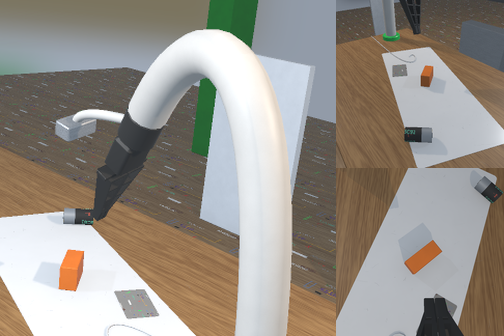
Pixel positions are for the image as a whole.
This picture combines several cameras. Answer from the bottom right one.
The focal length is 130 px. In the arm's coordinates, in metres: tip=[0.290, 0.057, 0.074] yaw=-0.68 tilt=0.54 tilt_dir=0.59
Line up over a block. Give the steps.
Block: at (422, 257)
Spot straight below the gripper: (416, 289)
Error right in the image ≈ 0.008 m
Error up in the image ≈ 0.062 m
Image right, in the arm's axes = (cos(yaw), sin(yaw)) = (cos(-0.68), sin(-0.68)) = (0.778, -0.629)
Image up, in the arm's axes = (-sin(yaw), cos(yaw)) = (0.629, 0.778)
Move = error right × image right + error up × image up = 0.008 × (0.778, -0.629) + 0.062 × (0.629, 0.778) = (0.045, 0.043) m
Target = tip + move = (0.290, 0.057) + (0.045, 0.043) = (0.335, 0.100) m
Distance to move = √(0.045² + 0.043²) = 0.062 m
Lined up before the move (within 0.02 m)? 0.062 ≥ 0.02, so no
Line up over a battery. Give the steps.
Battery: at (488, 190)
Spot straight below the gripper: (416, 289)
Error right in the image ≈ 0.175 m
Error up in the image ≈ 0.229 m
Image right, in the arm's axes = (cos(yaw), sin(yaw)) = (cos(-0.68), sin(-0.68)) = (0.778, -0.629)
Image up, in the arm's axes = (-sin(yaw), cos(yaw)) = (0.629, 0.778)
Move = error right × image right + error up × image up = 0.175 × (0.778, -0.629) + 0.229 × (0.629, 0.778) = (0.280, 0.068) m
Target = tip + move = (0.290, 0.057) + (0.280, 0.068) = (0.570, 0.125) m
Distance to move = √(0.280² + 0.068²) = 0.288 m
Lined up before the move (within 0.02 m)? 0.288 ≥ 0.02, so no
